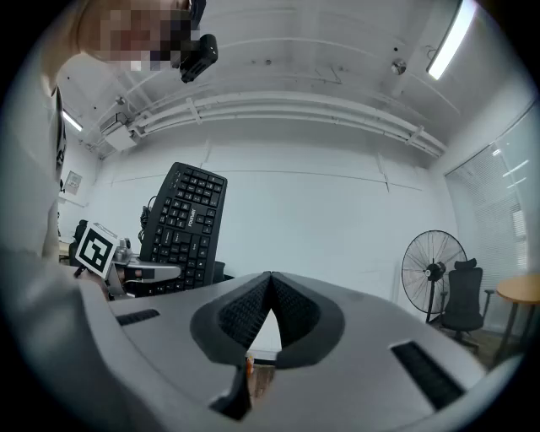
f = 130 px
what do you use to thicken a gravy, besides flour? cornstarch mixed with cold water
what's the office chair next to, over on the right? a large round fan
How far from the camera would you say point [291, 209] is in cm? approximately 60.7 centimeters
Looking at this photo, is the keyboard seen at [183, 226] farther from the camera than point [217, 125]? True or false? false
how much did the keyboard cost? can't tell from the photo
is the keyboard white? No, the keyboard is black.
